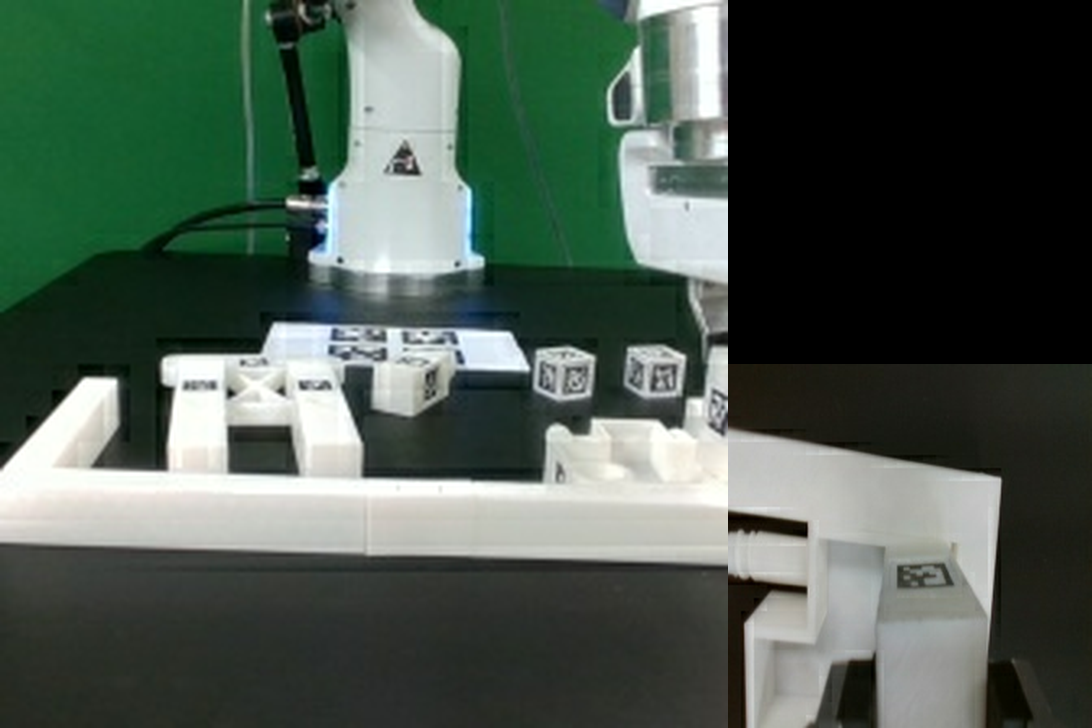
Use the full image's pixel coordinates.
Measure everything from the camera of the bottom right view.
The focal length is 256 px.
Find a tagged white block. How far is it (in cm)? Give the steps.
Pixel: (931, 624)
Edges: (878, 636), (987, 636)
Span in pixels = 987 - 878 = 109 px
Real span ≈ 2.9 cm
Distance = focal length × real span / span in pixels = 256 × 2.9 / 109 = 6.8 cm
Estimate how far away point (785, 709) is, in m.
0.151
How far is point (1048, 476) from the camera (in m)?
0.158
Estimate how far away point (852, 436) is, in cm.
14.7
